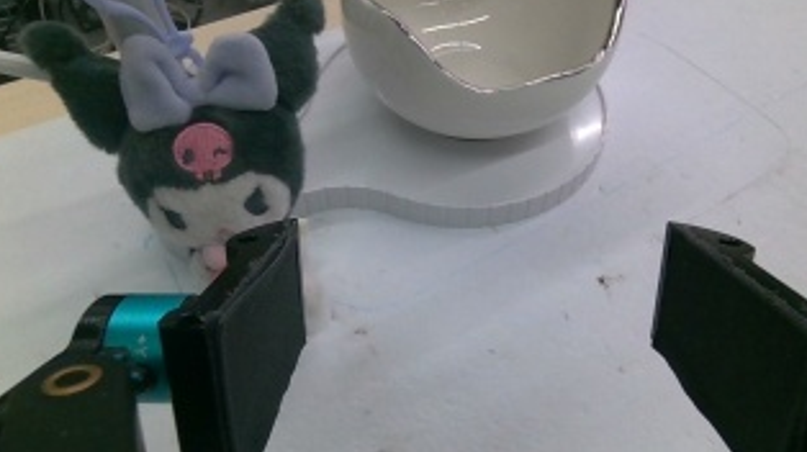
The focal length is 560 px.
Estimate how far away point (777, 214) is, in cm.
28.8
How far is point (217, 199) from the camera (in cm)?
18.5
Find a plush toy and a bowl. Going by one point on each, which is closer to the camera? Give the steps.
Plush toy: pixel (201, 160), depth ≈ 18.2 cm
Bowl: pixel (487, 26), depth ≈ 31.0 cm
Depths: 18.2 < 31.0
Answer: plush toy
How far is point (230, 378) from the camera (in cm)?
7.2
